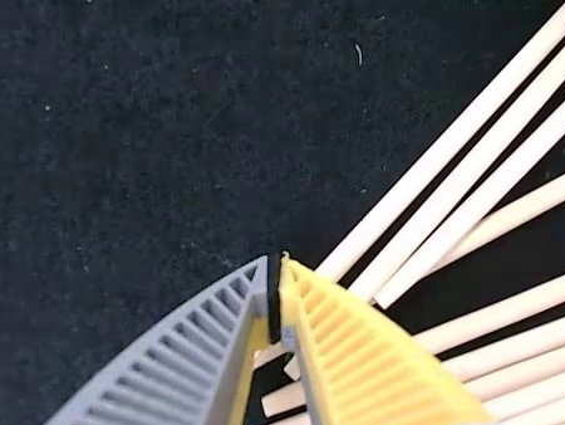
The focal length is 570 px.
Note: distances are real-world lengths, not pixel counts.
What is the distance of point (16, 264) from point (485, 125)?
114 millimetres

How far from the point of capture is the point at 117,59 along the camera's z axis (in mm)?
136

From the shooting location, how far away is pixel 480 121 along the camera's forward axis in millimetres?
134

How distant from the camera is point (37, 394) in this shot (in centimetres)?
13.4

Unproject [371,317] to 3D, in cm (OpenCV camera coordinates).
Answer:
(1.6, 1.9, 10.6)

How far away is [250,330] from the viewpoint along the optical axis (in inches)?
4.37

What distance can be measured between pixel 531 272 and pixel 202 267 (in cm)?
7.9

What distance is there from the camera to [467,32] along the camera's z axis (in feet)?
0.454

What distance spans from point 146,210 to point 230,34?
1.83 inches

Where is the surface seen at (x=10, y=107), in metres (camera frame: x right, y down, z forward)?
(-0.063, -0.024, 0.135)

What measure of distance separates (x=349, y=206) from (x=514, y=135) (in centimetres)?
4.2

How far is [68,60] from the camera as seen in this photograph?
0.136m

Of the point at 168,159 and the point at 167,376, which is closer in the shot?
the point at 167,376

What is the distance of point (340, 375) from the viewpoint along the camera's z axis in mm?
93

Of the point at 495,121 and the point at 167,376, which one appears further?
the point at 495,121

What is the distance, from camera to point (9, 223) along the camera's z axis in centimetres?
13.4

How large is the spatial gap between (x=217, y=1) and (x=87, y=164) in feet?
0.162

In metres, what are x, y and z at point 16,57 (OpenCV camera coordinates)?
(-0.062, -0.036, 0.135)

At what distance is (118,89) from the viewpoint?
136 mm
